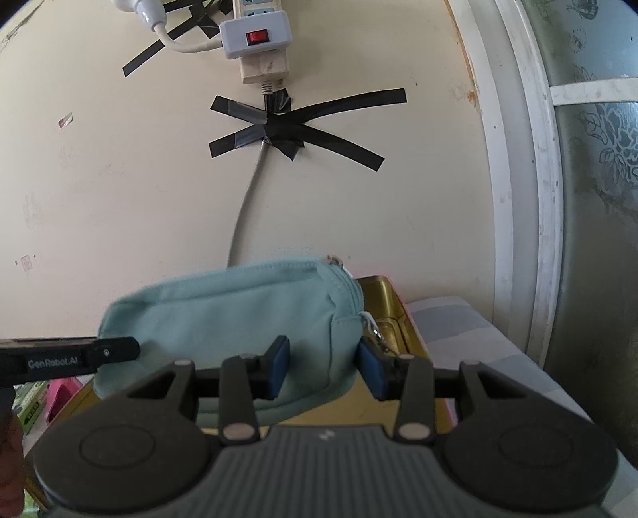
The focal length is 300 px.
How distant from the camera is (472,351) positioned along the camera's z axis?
263 mm

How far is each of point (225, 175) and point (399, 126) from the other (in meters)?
0.211

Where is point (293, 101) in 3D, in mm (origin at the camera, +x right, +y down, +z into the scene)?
(-37, -196, 298)

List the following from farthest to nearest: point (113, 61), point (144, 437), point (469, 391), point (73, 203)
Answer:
point (73, 203), point (113, 61), point (469, 391), point (144, 437)

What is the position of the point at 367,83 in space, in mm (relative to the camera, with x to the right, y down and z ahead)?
(48, -222, 295)

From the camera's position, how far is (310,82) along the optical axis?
29.1 cm

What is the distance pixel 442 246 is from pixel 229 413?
355 mm

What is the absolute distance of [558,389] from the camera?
0.176m

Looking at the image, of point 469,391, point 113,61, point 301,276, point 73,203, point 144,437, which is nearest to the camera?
point 144,437

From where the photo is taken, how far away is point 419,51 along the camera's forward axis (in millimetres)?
281

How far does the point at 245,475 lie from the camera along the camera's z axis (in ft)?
0.141

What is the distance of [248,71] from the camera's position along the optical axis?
0.823ft

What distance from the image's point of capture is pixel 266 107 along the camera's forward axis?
291 mm

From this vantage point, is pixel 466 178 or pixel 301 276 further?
pixel 466 178

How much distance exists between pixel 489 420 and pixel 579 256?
1.129ft

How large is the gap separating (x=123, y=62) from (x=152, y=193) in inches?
7.90

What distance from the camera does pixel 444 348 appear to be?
0.281 m

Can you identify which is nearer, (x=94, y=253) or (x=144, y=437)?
(x=144, y=437)

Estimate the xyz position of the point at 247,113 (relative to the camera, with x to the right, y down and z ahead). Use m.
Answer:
(-0.090, -0.182, 0.294)

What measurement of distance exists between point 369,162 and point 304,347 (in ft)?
0.845

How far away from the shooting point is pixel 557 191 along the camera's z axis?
0.263 meters

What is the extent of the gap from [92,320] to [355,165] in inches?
17.98

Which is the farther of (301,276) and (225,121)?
(225,121)
